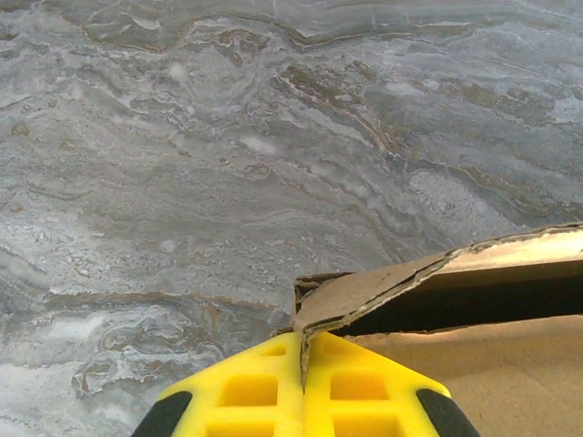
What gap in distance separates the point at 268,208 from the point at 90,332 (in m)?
0.155

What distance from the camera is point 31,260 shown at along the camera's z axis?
260mm

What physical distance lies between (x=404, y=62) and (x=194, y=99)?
0.214 m

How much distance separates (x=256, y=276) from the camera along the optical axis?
0.887 feet

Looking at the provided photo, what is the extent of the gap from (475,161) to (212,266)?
252 millimetres

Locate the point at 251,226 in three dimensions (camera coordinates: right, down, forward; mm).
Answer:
(-35, 6, 285)

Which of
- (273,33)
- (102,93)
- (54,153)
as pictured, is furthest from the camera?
(273,33)

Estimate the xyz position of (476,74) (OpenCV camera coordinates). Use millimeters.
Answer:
(188, -150, 367)

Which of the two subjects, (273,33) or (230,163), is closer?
(230,163)

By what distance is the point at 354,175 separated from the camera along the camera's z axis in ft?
1.018

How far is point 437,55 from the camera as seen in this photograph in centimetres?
37.3

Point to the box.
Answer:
[474, 364]

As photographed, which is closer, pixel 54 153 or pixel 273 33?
pixel 54 153

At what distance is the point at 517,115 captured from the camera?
35.2 centimetres

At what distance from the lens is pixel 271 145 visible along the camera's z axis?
0.314 metres

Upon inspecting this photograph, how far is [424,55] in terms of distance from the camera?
0.370 metres

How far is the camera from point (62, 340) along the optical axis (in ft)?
0.794

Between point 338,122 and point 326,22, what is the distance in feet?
0.421
